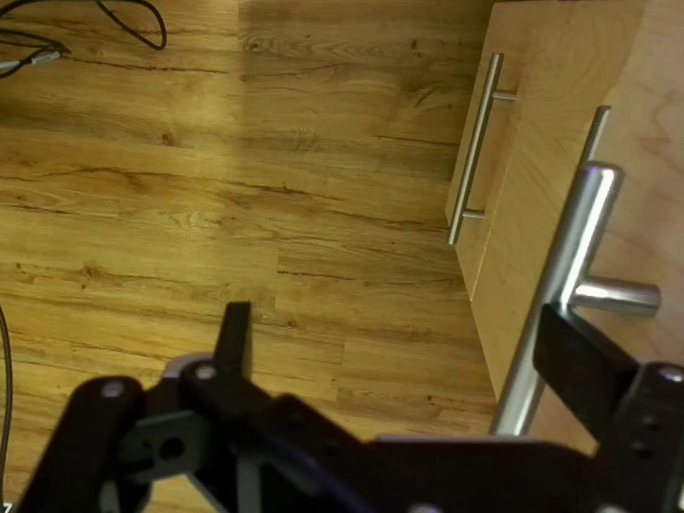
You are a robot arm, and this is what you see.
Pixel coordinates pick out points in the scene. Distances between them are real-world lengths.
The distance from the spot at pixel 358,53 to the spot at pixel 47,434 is 117.0 centimeters.
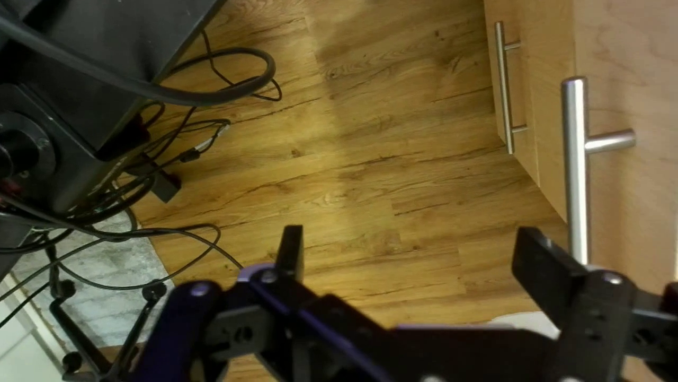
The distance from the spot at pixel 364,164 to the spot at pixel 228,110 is 38.2 centimeters.
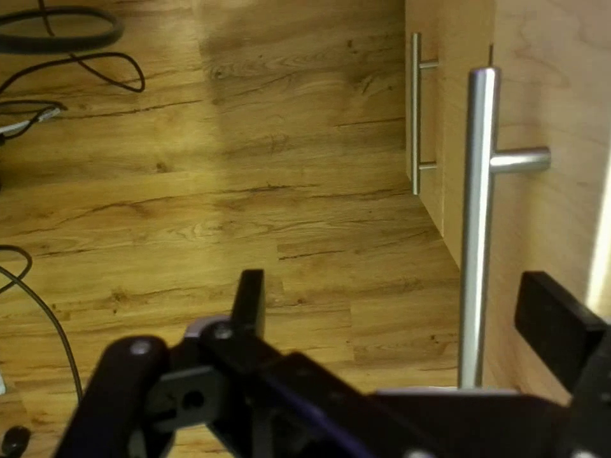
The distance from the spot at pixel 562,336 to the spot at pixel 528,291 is 2.2 centimeters.
